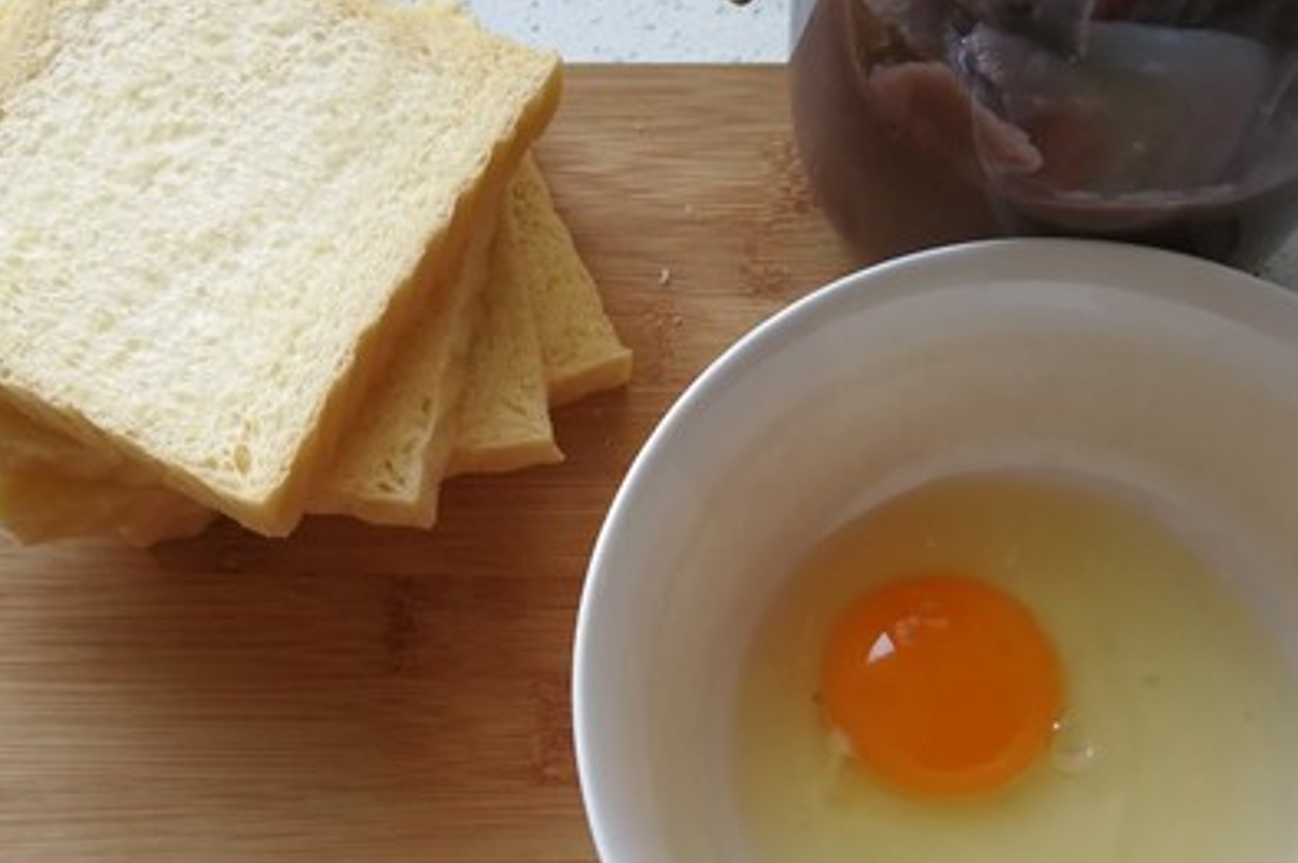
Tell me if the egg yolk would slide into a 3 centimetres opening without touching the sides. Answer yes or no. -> No
